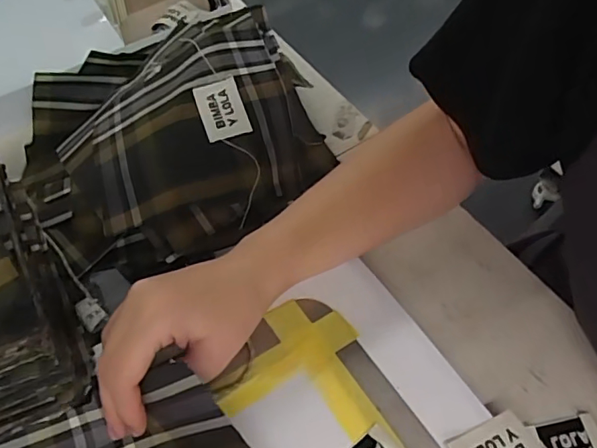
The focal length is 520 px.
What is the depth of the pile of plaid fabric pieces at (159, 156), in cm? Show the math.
Endpoints: (25, 191), (305, 81)
Real size ≈ 24.8 cm
Size in pixels = sqrt((305 - 25)^2 + (191 - 81)^2) = 301 px
Distance = focal length * real size / size in pixels = 520 * 24.8 / 301 = 42.8 cm
